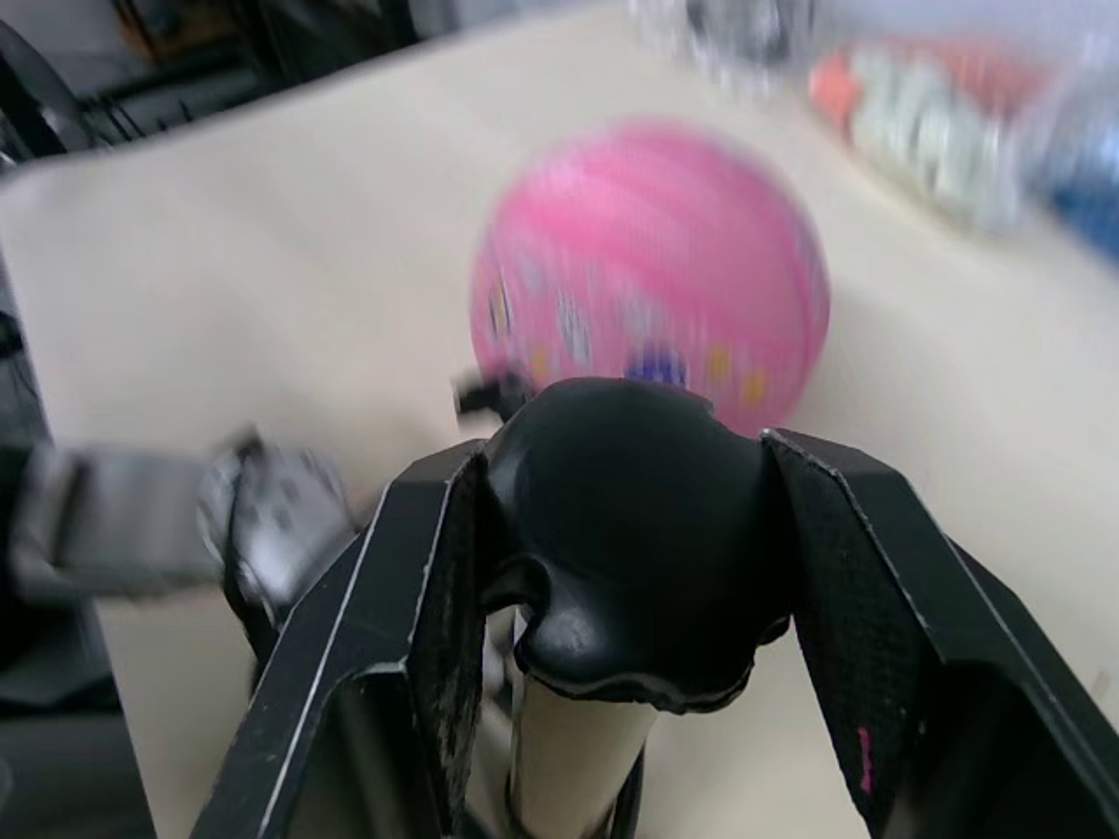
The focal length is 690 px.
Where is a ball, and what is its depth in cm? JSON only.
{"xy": [647, 254], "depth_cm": 28.7}
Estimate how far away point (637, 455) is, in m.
0.085
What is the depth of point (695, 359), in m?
0.294
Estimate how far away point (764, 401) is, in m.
0.321
